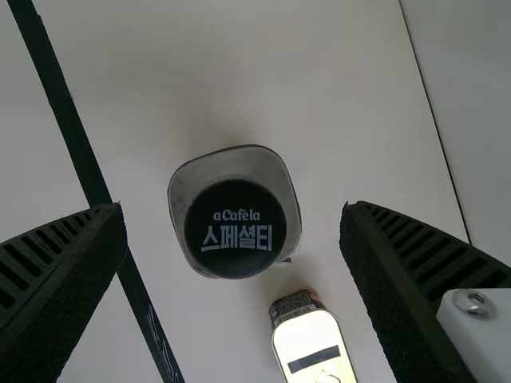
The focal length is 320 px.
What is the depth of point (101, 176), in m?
0.273
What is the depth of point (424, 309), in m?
0.065
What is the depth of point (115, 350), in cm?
28.4
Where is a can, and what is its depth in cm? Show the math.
Location: (307, 339)
Endpoints: (274, 353), (341, 332)
Apparent span = √((341 − 274)² + (353 − 332)²) = 70 px
True span ≈ 5.6 cm
Distance from the camera = focal length × true span / apparent span = 320 × 5.6 / 70 = 25.6 cm
